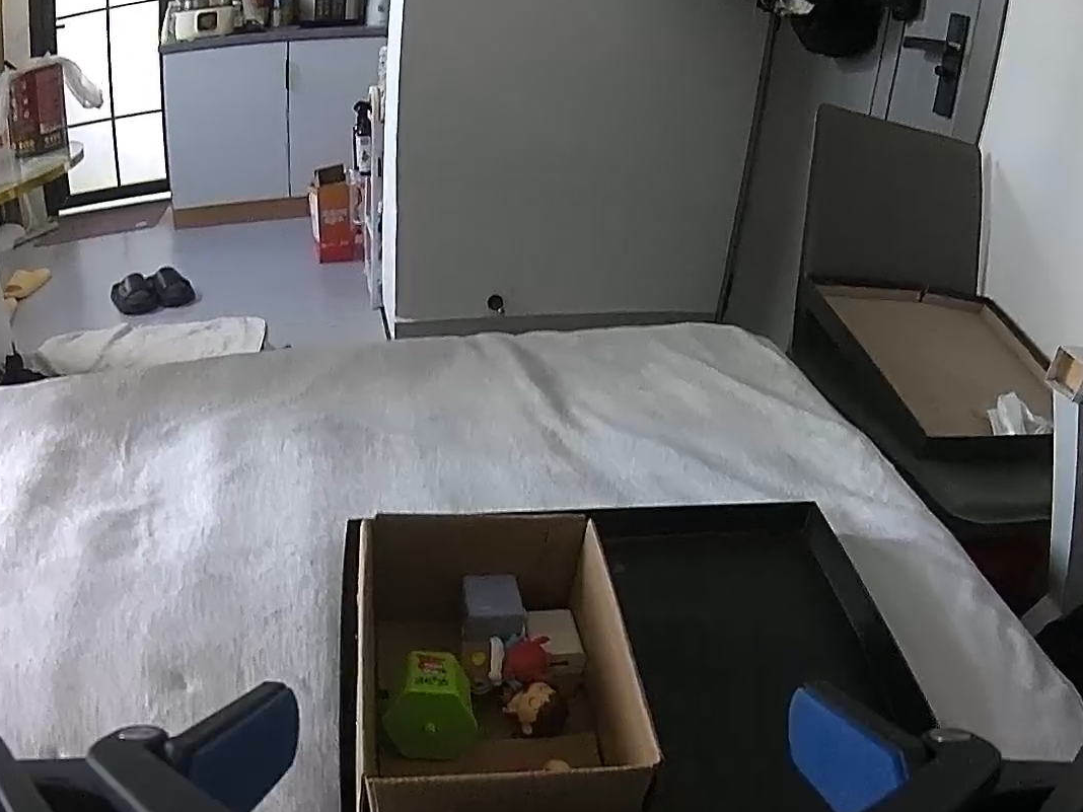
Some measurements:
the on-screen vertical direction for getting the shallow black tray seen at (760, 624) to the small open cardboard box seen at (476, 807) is down
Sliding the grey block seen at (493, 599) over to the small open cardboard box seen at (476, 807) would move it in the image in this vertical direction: down.
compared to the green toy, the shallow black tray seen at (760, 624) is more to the right in this shot.
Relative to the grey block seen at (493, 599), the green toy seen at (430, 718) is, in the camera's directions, 31 mm left, 59 mm down and 67 mm back.
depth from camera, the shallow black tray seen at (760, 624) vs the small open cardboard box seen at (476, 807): farther
